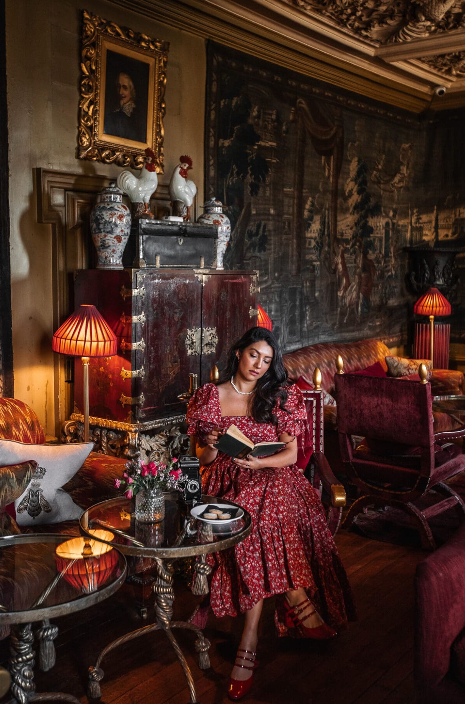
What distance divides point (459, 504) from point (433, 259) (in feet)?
15.3

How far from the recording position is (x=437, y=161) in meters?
9.28

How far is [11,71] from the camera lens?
435 cm

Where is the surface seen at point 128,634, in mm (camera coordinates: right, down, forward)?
(-464, 1263, 3077)

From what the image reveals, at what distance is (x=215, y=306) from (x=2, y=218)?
1.66m

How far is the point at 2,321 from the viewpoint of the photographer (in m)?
4.41

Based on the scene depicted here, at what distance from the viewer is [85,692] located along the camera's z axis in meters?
3.02

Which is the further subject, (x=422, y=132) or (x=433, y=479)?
(x=422, y=132)

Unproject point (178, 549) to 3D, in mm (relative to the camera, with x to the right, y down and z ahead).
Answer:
(-206, 752, 2630)

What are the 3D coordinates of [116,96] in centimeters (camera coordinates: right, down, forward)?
(-85, -187, 505)

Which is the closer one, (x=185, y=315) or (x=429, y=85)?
(x=185, y=315)

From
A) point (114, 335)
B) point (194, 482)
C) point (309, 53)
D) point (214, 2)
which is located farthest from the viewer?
point (309, 53)

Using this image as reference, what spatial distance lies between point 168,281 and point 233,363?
4.29 feet

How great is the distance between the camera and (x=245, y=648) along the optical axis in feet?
10.2

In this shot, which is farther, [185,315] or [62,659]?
[185,315]

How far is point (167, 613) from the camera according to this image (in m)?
2.99

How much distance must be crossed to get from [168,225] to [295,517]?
2360 millimetres

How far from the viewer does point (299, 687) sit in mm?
3083

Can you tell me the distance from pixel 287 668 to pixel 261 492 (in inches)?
32.3

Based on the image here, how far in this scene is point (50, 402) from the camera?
15.9 ft

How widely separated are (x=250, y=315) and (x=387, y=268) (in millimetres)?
3914

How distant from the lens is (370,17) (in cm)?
649

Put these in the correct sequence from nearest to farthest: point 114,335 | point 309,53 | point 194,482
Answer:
point 194,482, point 114,335, point 309,53
